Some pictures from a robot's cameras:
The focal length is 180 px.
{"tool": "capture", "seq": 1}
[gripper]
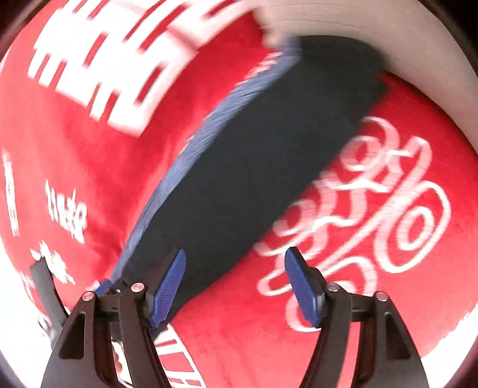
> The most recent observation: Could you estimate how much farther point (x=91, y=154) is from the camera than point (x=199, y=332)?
About 2 in.
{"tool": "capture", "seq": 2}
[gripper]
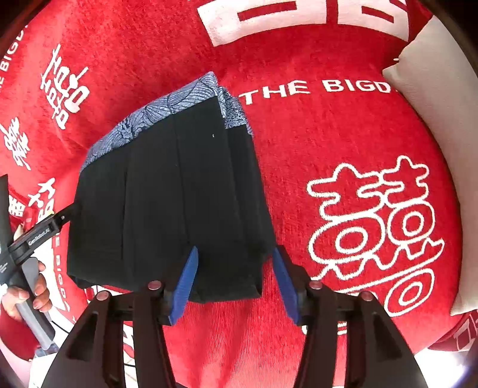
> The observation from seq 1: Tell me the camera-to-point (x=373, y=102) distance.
Estimated at 5 in.
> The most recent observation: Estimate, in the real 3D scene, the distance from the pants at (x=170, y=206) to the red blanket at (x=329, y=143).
About 7 in, straight-line.
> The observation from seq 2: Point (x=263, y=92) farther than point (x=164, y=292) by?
Around 5 in deeper.
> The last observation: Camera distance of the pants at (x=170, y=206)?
That's 5 in.
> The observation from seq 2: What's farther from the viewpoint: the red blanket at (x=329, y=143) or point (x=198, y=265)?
That would be the red blanket at (x=329, y=143).
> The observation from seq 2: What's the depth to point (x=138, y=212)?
About 6 in.
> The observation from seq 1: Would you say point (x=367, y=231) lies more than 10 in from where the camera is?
No.
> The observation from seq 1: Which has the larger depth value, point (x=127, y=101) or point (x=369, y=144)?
Point (x=127, y=101) is further.
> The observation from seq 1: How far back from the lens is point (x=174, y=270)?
Roughly 4 in.
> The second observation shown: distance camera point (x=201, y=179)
Roughly 5 in.
